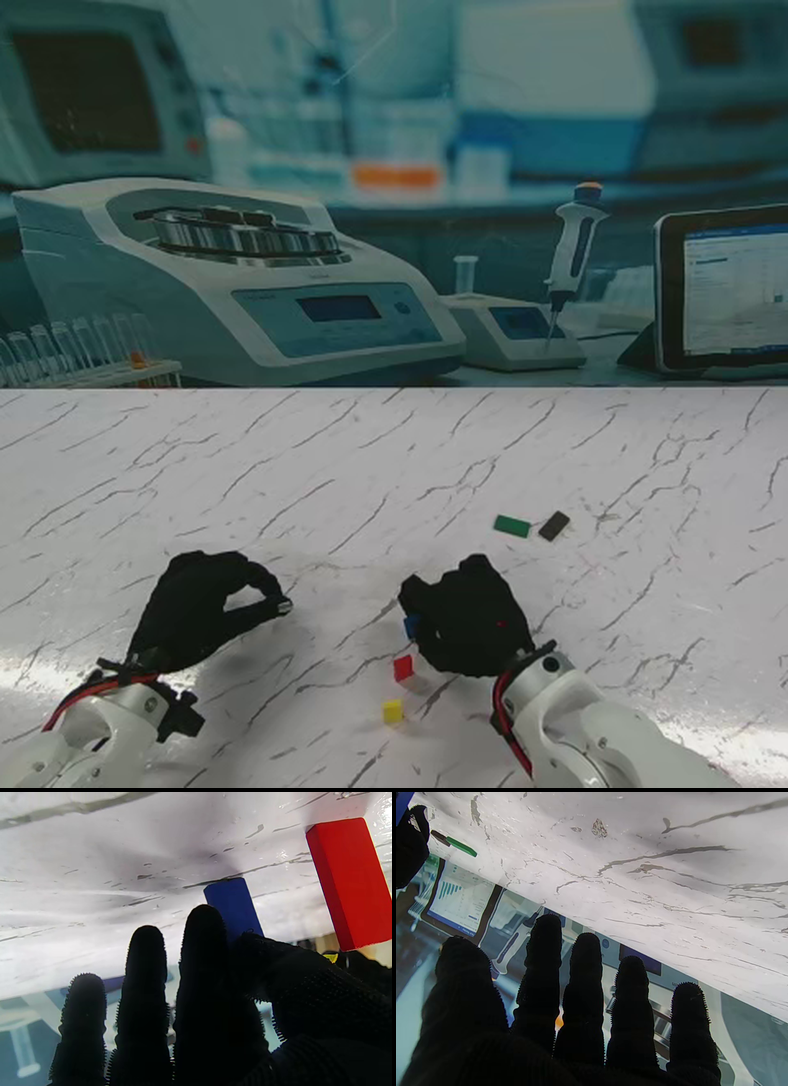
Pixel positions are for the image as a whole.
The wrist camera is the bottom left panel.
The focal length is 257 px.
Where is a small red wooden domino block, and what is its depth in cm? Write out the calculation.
Position in the image: (352, 881)
Edge pixels: (334, 821), (372, 944)
Apparent size = √((372 − 334)² + (944 − 821)²) = 129 px
Physical size ≈ 4.4 cm
Distance from the camera = focal length × physical size / apparent size = 257 × 4.4 / 129 = 8.8 cm
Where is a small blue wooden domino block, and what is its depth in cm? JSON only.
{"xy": [232, 906], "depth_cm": 11.2}
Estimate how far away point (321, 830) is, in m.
0.087
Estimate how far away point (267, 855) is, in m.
0.103
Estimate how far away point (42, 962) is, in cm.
19.3
